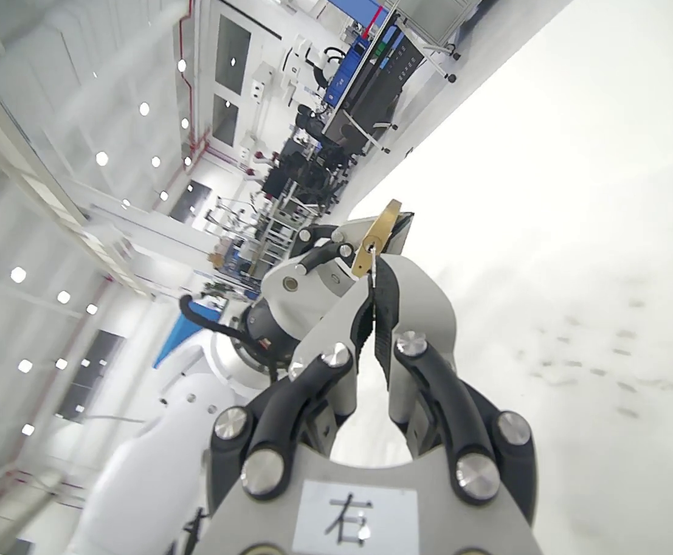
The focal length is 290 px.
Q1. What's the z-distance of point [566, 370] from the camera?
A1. 15.3 centimeters.

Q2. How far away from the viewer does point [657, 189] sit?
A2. 13.8 centimeters.

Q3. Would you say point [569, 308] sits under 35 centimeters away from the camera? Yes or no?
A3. Yes.

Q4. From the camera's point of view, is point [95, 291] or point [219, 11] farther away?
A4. Point [95, 291].

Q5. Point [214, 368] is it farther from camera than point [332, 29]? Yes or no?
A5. No.

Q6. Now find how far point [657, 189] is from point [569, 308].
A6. 8.1 centimeters.

